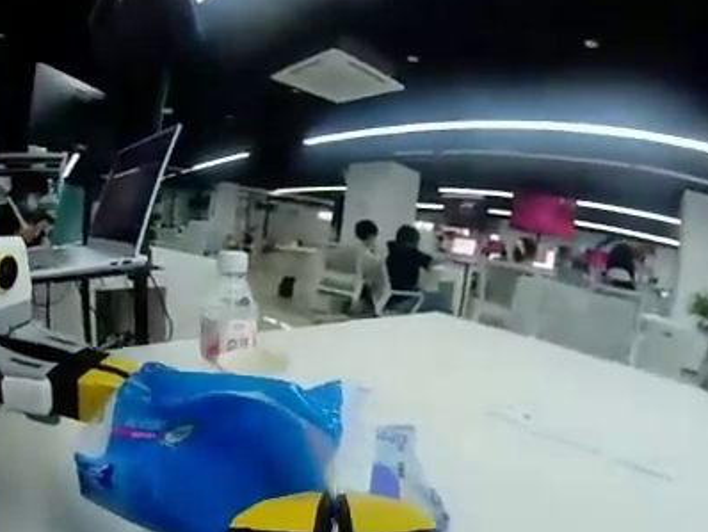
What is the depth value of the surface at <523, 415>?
46.8 cm.

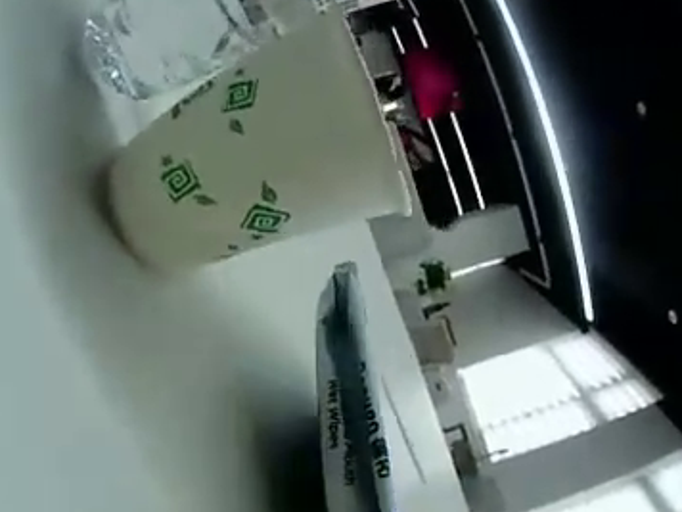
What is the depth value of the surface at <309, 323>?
27.3 cm.

